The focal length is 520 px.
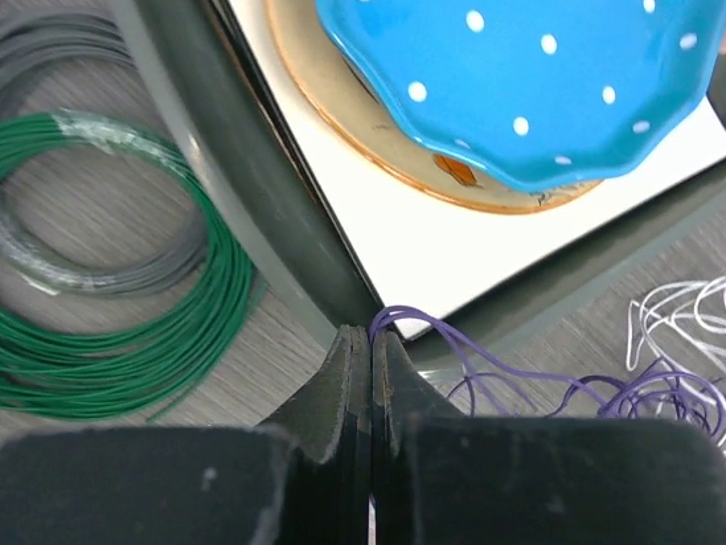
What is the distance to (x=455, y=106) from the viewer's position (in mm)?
208

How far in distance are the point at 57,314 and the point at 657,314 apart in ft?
1.073

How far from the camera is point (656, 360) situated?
0.312m

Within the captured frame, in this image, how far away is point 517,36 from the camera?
0.215 metres

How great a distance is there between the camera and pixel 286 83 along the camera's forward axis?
8.72 inches

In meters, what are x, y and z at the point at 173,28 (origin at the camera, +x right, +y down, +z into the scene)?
(-0.075, -0.097, 0.211)

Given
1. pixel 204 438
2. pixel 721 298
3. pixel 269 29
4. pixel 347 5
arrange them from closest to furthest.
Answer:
pixel 204 438 → pixel 347 5 → pixel 269 29 → pixel 721 298

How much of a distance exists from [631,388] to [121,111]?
0.312 m

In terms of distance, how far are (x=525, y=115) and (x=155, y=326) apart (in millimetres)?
187

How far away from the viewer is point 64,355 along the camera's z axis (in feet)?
0.756

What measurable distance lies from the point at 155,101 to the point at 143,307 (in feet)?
0.325

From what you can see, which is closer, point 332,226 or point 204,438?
point 204,438

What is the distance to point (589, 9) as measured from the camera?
0.224 meters

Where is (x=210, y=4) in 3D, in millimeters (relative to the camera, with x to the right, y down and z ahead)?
(-65, -115, 225)

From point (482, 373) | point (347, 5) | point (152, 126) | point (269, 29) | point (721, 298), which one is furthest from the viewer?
point (721, 298)

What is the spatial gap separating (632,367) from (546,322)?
0.127 m

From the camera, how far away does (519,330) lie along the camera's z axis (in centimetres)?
21.7

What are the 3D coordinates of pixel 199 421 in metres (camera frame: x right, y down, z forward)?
(-0.078, 0.071, 0.249)

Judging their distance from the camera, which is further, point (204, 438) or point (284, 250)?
point (284, 250)

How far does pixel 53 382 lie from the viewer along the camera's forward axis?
0.753 feet

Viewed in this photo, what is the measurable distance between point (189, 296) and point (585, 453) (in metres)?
0.227

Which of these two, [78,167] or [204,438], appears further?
[78,167]

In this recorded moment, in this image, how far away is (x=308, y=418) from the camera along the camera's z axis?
84 millimetres
